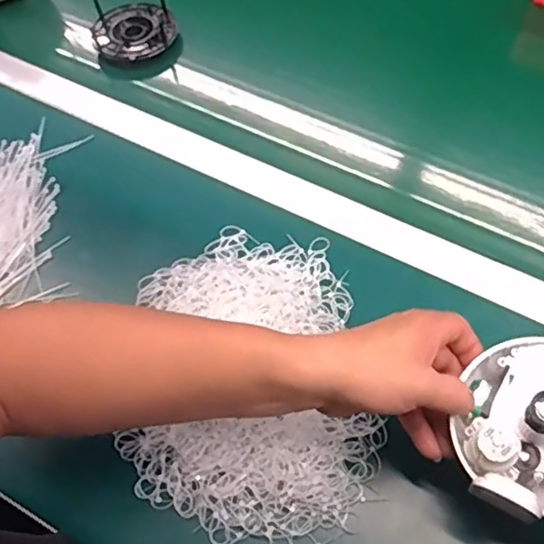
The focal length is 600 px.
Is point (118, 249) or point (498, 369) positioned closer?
point (498, 369)

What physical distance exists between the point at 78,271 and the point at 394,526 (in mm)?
370

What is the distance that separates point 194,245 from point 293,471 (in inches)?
9.55

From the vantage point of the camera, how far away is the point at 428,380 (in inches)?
14.41

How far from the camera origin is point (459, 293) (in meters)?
0.537

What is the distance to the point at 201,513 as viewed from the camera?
45.6 cm

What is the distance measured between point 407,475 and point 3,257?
423mm

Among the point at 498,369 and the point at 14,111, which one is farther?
the point at 14,111

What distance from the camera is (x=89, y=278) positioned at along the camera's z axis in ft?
1.929

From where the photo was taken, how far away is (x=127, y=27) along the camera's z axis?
76.7cm

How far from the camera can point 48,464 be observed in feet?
1.598

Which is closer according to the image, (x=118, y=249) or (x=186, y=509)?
(x=186, y=509)

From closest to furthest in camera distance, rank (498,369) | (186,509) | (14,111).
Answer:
(498,369)
(186,509)
(14,111)

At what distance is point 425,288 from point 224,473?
239 millimetres

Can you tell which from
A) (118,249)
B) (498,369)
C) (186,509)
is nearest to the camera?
(498,369)

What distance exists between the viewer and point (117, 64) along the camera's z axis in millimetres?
757

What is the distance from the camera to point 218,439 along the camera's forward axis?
46.6cm

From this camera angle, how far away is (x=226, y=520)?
1.477 ft

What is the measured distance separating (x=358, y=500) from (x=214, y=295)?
0.209 m

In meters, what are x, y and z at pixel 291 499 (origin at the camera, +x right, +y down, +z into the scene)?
(0.016, 0.173, 0.447)

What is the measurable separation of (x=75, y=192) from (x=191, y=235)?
13.7 cm

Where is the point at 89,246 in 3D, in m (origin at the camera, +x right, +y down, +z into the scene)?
(-0.173, -0.022, 0.608)

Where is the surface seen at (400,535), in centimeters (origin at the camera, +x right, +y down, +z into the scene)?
(9.7, 19.9, 43.5)
